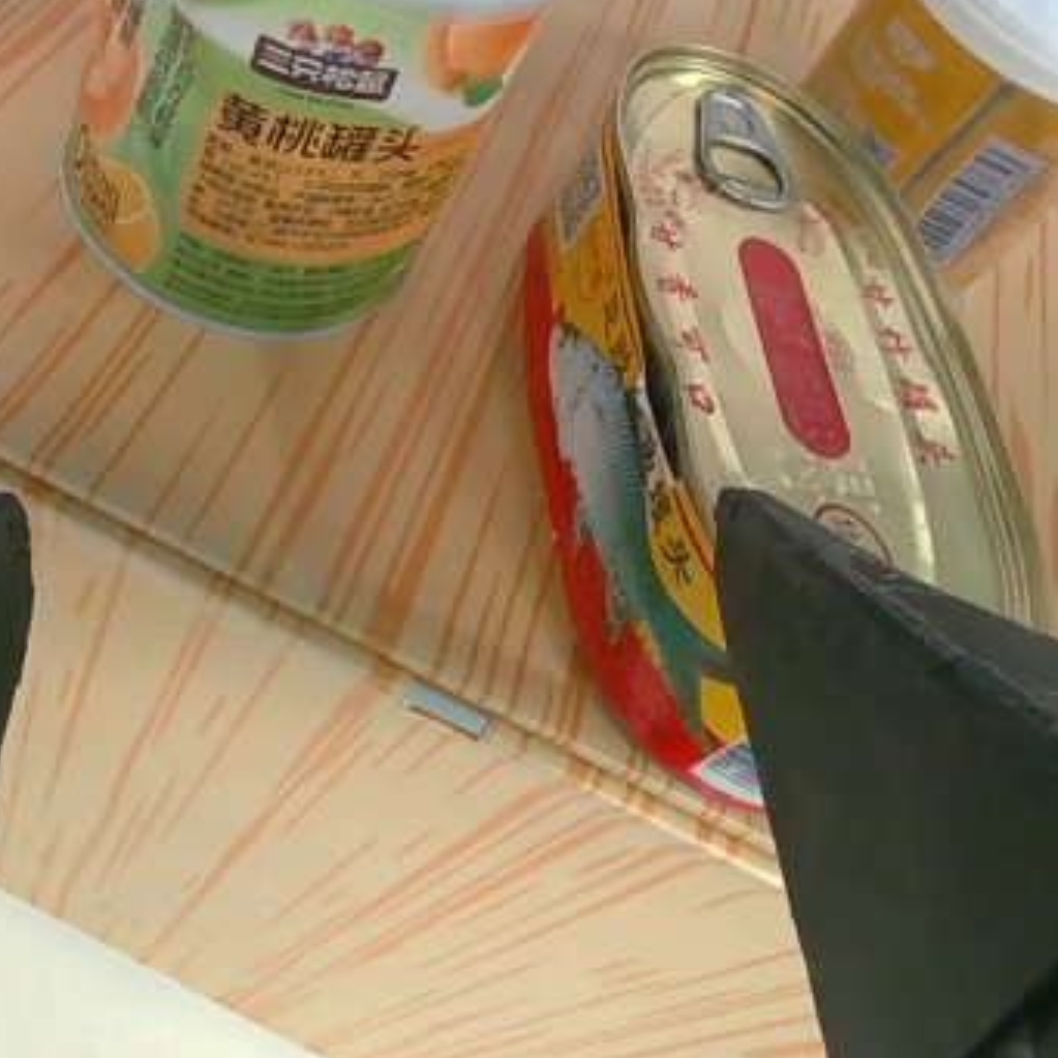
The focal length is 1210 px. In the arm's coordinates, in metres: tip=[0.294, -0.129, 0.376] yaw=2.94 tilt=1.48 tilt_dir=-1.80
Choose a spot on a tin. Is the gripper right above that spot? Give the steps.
Tin: at (739, 324)
Going straight down, the gripper lands at: (66, 966)
Offset right in the image ≈ 0.073 m
Offset up in the image ≈ 0.059 m
Image right, in the arm's axes = (cos(yaw), sin(yaw)) = (cos(2.94), sin(2.94)) = (-0.980, 0.200)
Image up, in the arm's axes = (-sin(yaw), cos(yaw)) = (-0.200, -0.980)
Move = offset right × image right + offset up × image up = 0.073 × (-0.980, 0.200) + 0.059 × (-0.200, -0.980) = (-0.083, -0.043) m
New position = tip + move = (0.294, -0.129) + (-0.083, -0.043) = (0.211, -0.172) m
Distance to move = √((-0.083)² + (-0.043)²) = 0.093 m
Lined up (within 0.02 m)? 0.093 ≥ 0.02, so no
